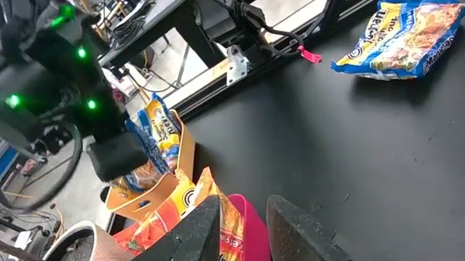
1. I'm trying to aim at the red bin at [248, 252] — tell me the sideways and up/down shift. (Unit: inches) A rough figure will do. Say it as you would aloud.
right by one inch; down by five inches
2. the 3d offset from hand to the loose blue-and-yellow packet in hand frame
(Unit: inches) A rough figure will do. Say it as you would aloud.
right by nine inches; up by three inches; forward by twelve inches
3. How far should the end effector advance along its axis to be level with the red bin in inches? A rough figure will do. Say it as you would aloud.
six inches
